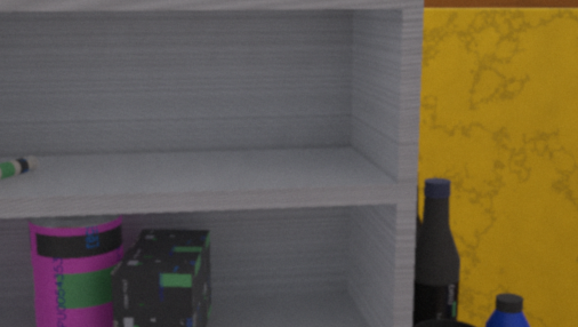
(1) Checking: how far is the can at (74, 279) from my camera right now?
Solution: 63.8 cm
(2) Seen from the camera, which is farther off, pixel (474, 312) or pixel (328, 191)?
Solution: Pixel (474, 312)
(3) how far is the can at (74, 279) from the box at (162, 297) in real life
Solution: 7.6 cm
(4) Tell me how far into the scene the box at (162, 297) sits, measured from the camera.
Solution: 61.7 cm
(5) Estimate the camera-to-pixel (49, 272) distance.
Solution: 63.9 cm
